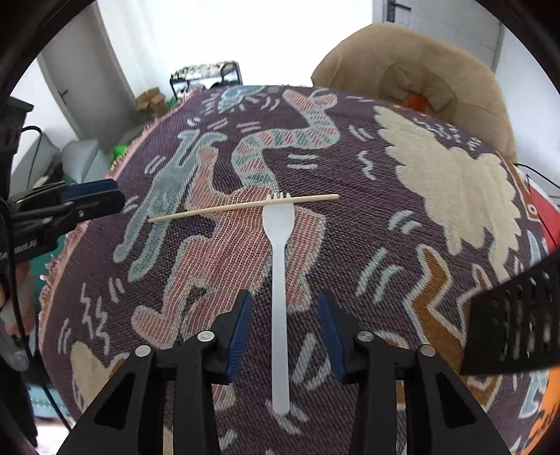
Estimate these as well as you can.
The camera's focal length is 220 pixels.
is the camera less than 0.1 m away from point column 367, row 186
(yes/no)
Answer: No.
How far apart, point to point, are point column 404, row 83 and point column 367, row 186? I need it in m. A rough figure will do. Tell me briefly.
Answer: Measured in 3D, the distance from point column 404, row 83 to point column 367, row 186 is 0.43 m.
Say the depth of point column 404, row 83. I need it in m. A rough figure will do. Tell me briefly.
Answer: Point column 404, row 83 appears at a camera distance of 0.36 m.
